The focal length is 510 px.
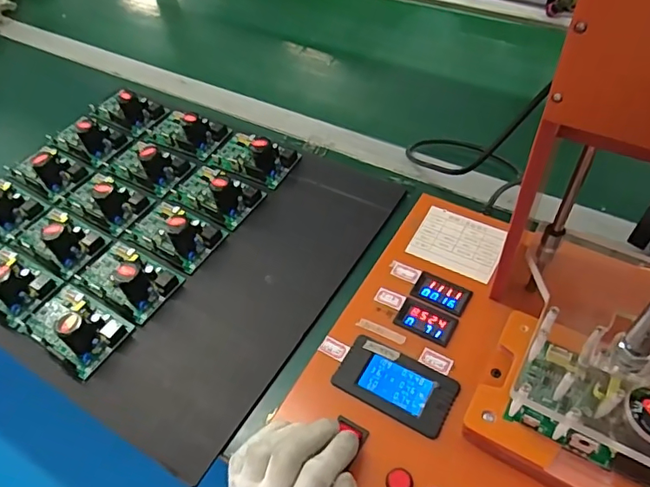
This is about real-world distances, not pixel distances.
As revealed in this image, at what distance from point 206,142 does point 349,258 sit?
0.30 meters

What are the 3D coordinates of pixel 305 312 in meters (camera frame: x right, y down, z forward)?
(-0.021, 0.074, 0.545)

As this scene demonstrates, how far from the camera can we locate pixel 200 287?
23.39 inches

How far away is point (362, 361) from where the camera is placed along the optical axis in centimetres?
41.0

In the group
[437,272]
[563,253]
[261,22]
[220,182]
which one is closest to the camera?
[563,253]

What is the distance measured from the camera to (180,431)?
47.0cm

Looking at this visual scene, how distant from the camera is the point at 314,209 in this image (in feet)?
2.10

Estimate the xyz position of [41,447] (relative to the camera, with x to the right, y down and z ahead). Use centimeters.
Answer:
(-117.4, 84.6, 211.1)

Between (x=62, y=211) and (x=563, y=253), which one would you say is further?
(x=62, y=211)

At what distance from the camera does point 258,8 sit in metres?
1.17

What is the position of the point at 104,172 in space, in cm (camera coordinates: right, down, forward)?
(-31.0, -10.0, 71.6)

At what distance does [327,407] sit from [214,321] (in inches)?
8.43

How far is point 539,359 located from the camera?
0.37 metres

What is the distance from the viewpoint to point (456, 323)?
42.5 centimetres

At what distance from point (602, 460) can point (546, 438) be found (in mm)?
35

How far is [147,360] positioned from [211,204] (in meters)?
0.21

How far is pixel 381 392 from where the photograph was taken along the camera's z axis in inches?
15.50

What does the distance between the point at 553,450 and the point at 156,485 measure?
2.32m

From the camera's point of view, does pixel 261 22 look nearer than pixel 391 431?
No

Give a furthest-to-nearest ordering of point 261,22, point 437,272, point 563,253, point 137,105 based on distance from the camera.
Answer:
point 261,22, point 137,105, point 437,272, point 563,253

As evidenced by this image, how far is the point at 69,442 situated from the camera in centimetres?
213.4

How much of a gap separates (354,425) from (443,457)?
0.07 meters

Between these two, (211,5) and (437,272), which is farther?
(211,5)
